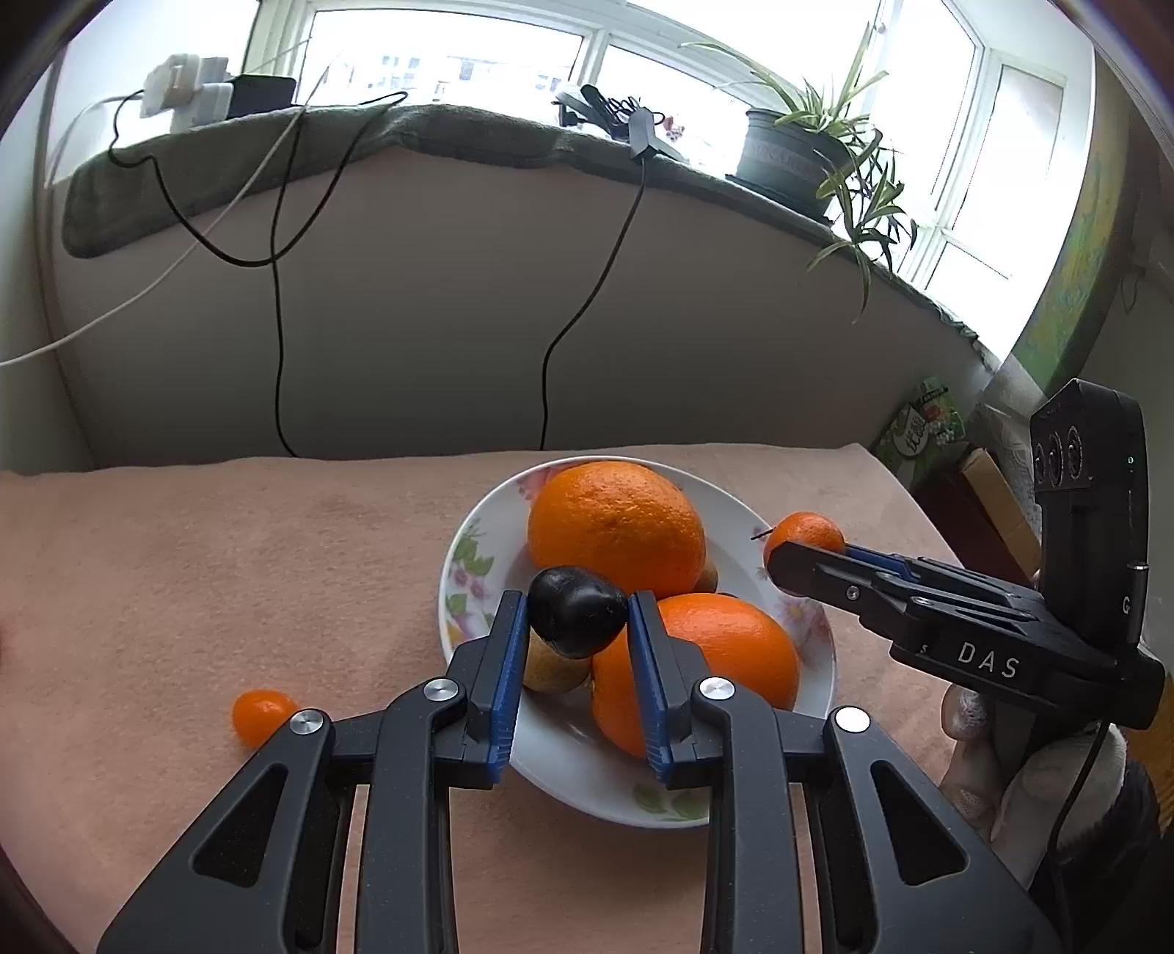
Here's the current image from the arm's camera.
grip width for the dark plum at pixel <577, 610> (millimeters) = 27
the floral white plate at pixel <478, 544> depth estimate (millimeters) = 182
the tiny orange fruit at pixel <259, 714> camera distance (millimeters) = 111
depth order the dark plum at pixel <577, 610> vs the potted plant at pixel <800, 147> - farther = potted plant
